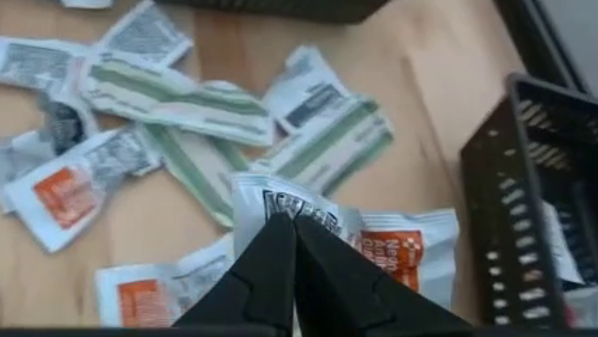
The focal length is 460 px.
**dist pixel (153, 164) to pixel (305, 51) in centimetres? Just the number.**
10.6

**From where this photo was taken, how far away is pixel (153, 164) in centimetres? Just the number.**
18.7

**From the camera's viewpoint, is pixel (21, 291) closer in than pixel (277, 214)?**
Nope.

